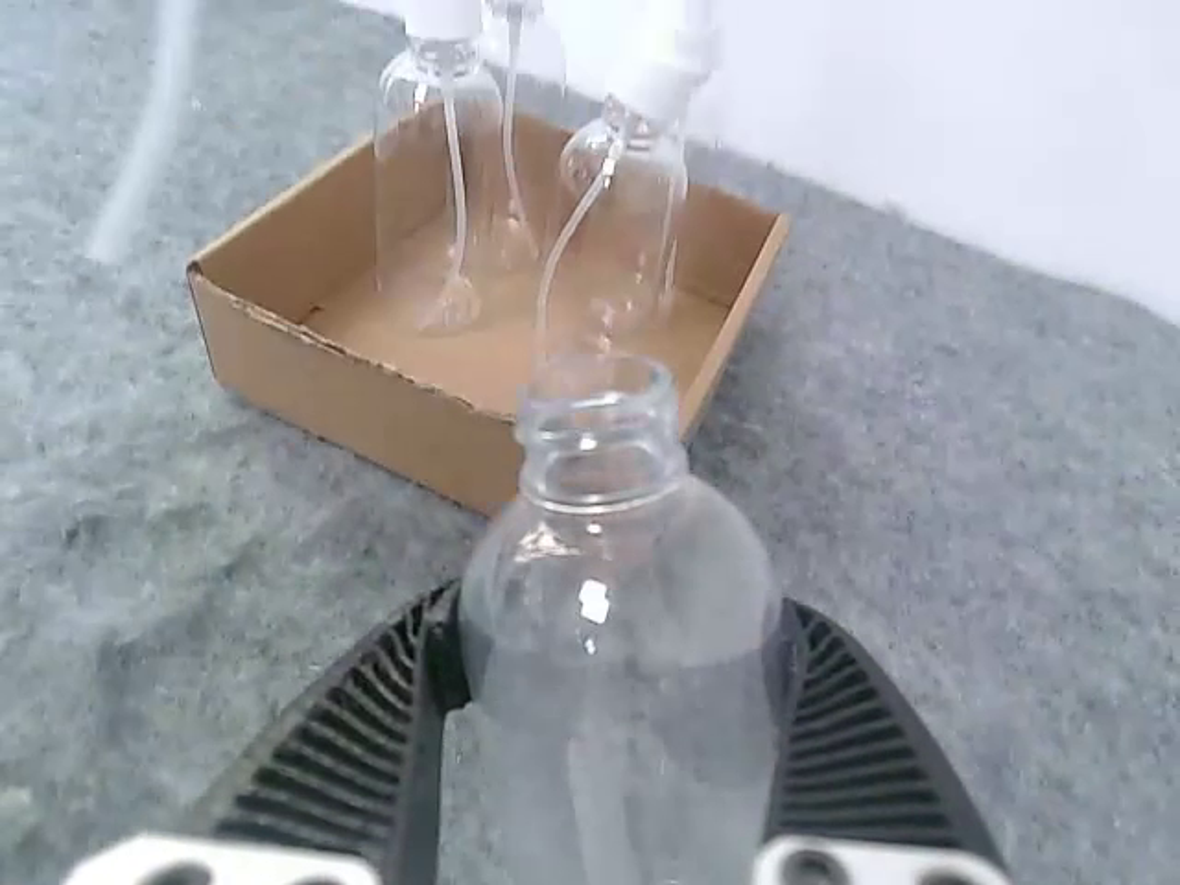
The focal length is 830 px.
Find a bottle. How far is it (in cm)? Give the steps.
Position in the image: (629, 646)
Edge pixels: (461, 618), (782, 618)
Size in pixels = 782 - 461 = 321 px
Physical size ≈ 4.7 cm
Distance = focal length × physical size / size in pixels = 830 × 4.7 / 321 = 12.2 cm
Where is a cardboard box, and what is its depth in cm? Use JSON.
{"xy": [375, 391], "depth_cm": 26.9}
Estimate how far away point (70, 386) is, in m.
0.313
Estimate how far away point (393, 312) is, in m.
0.370
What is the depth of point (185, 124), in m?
0.464
